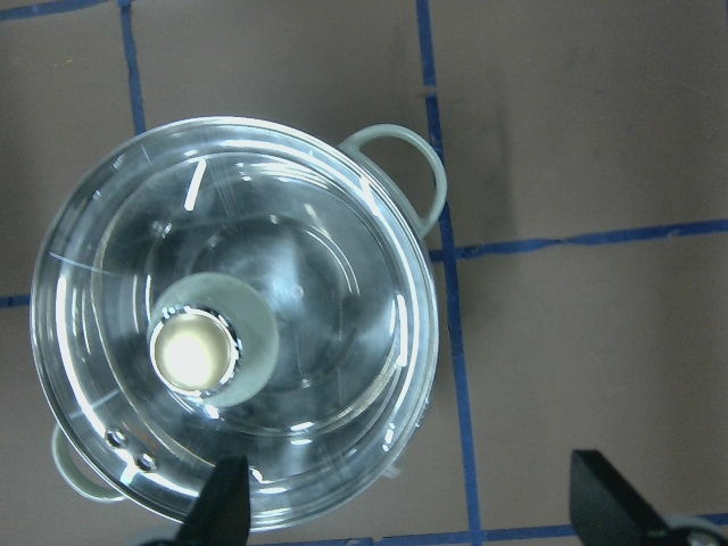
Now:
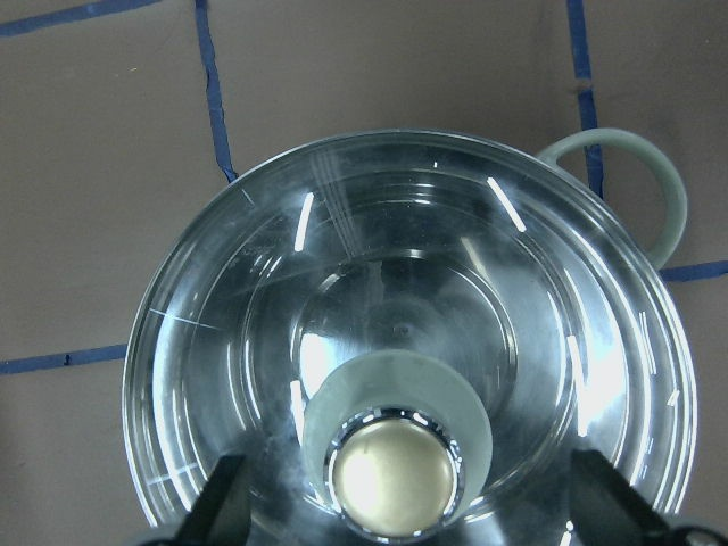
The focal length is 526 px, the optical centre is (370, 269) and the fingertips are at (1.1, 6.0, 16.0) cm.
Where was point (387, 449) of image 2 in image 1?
[191, 333]
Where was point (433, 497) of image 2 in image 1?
[219, 368]
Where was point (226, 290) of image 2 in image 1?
[126, 239]
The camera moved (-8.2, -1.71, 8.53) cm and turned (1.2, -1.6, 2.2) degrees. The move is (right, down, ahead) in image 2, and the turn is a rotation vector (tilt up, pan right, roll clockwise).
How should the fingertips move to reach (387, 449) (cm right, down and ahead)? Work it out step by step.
Match in image 1: (191, 333)
Lens distortion: small
Without the rotation = (191, 333) rotated by (-1.2, 1.6, -2.2) degrees = (210, 350)
Disparity in x = 210 - 387 = -177 px
Pixels from centre = 210 - 370 = -160 px
Depth = (focal length · move right - pixels from centre · move ahead) / disparity = (526 · (-8.2) - (-160) · 8.53) / (-177) = (-4313.2 - (-1364.8)) / (-177) = -2948.4 / (-177) = 16.7 cm
Right of the camera = (x - centre x) · depth / focal length = (387 - 370) · 16.7 / 526 = 0.5 cm
Down from the camera = (y - centre y) · depth / focal length = (449 - 269) · 16.7 / 526 = 5.7 cm
Offset = (right, down, depth) - fingertips = (0.5, 5.7, 16.7) - (1.1, 6.0, 16.0) = (-0.6, -0.3, 0.7) cm
Between the fingers? maybe
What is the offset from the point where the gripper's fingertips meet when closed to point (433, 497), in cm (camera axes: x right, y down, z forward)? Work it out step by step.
Match in image 1: (219, 368)
Lens distortion: small
Without the rotation = (219, 368) rotated by (-1.2, 1.6, -2.2) degrees = (238, 384)
Disparity in x = 238 - 433 = -195 px
Pixels from centre = 238 - 370 = -132 px
Depth = (focal length · move right - pixels from centre · move ahead) / disparity = (526 · (-8.2) - (-132) · 8.53) / (-195) = (-4313.2 - (-1125.96)) / (-195) = -3187.24 / (-195) = 16.3 cm
Right of the camera = (x - centre x) · depth / focal length = (433 - 370) · 16.3 / 526 = 2.0 cm
Down from the camera = (y - centre y) · depth / focal length = (497 - 269) · 16.3 / 526 = 7.1 cm
Offset = (right, down, depth) - fingertips = (2.0, 7.1, 16.3) - (1.1, 6.0, 16.0) = (0.9, 1.1, 0.3) cm
Between the fingers? maybe
